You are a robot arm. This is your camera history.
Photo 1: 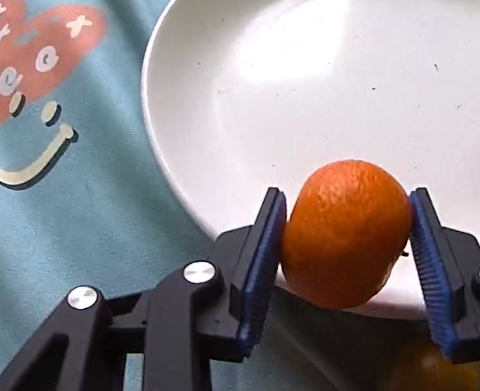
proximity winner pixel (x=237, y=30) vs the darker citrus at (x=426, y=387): the darker citrus at (x=426, y=387)
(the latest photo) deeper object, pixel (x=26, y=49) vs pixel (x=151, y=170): pixel (x=26, y=49)
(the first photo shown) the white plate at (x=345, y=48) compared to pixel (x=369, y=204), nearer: pixel (x=369, y=204)
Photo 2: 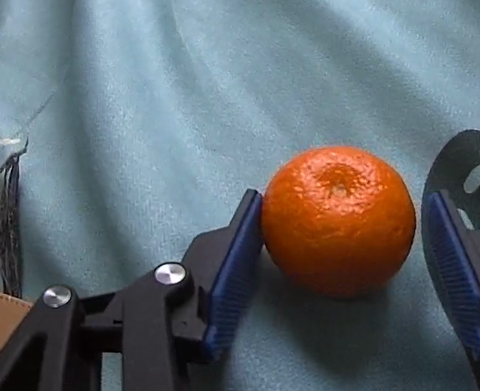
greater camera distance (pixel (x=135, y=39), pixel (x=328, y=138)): pixel (x=135, y=39)
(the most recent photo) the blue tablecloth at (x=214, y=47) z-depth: 18 centimeters
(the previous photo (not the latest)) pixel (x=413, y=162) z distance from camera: 18 centimeters
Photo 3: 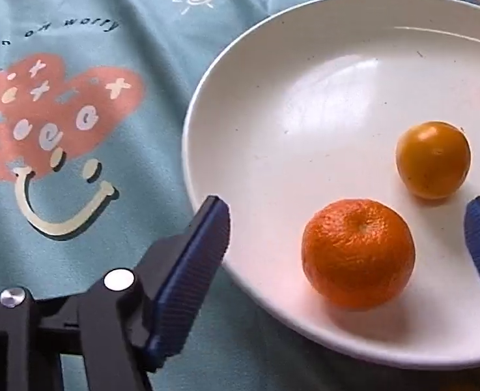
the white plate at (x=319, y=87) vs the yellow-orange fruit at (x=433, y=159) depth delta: 8 centimeters
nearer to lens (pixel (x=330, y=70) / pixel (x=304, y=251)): pixel (x=304, y=251)
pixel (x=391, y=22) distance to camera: 25 centimeters
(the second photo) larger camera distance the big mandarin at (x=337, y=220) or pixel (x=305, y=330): pixel (x=305, y=330)
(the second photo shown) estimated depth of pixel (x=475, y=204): 13 centimeters
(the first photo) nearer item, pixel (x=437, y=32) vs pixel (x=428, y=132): pixel (x=428, y=132)
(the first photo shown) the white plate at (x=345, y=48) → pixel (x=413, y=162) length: 8 centimeters
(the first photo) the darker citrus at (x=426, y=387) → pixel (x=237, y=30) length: 20 centimeters
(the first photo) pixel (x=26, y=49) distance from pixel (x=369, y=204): 24 centimeters
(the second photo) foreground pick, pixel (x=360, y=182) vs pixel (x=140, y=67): pixel (x=360, y=182)
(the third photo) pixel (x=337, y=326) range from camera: 15 centimeters
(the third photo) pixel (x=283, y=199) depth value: 20 centimeters
